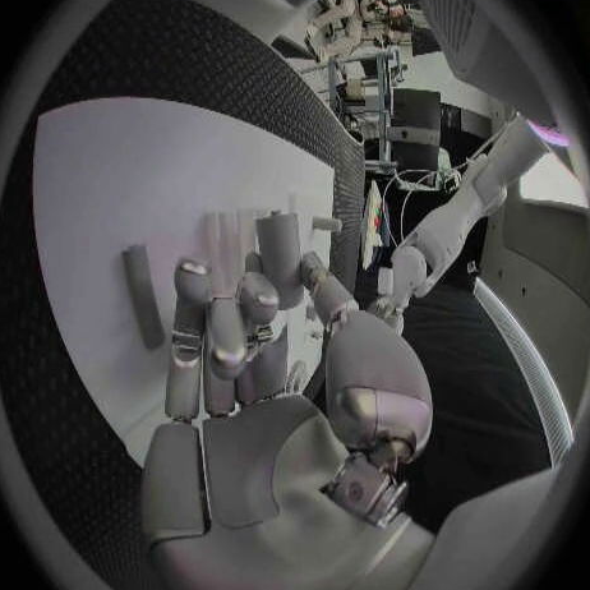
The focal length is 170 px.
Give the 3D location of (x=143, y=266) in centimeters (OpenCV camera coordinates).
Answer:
(-9.4, -1.5, 8.1)

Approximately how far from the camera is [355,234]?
54.1 cm

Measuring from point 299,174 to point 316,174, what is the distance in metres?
0.054

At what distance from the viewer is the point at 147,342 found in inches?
3.48

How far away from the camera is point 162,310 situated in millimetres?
96

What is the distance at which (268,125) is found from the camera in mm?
145

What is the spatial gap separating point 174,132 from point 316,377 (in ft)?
1.630

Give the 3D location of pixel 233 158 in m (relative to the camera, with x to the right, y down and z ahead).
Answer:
(-0.051, -0.091, 0.120)

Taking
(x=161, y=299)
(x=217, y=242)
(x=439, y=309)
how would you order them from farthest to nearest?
1. (x=439, y=309)
2. (x=217, y=242)
3. (x=161, y=299)

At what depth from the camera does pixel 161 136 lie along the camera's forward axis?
0.070 meters

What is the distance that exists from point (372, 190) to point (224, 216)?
4.479 feet

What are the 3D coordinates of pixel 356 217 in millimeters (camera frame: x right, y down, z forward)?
(206, -205, 527)

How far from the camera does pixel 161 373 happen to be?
0.099 meters

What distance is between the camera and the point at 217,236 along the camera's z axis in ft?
0.411

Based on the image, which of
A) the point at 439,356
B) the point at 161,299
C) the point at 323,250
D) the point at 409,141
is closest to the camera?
the point at 161,299

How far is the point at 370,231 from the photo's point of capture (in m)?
1.282

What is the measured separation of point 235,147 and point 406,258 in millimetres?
367

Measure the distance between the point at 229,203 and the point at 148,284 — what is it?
0.261 ft

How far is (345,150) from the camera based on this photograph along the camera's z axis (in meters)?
0.347

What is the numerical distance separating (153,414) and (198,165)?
15.5 centimetres

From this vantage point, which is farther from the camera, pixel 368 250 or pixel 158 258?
pixel 368 250

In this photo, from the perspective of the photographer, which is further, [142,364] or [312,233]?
[312,233]
